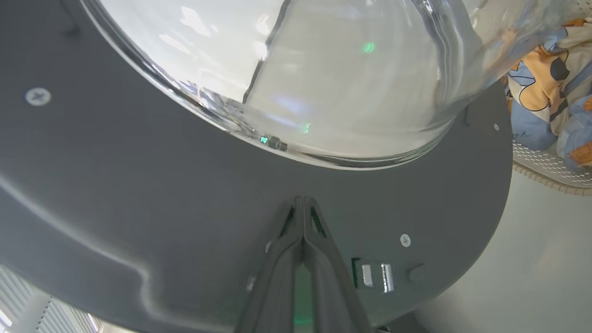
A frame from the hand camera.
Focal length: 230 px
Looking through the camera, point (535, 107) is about 28.7 cm away.
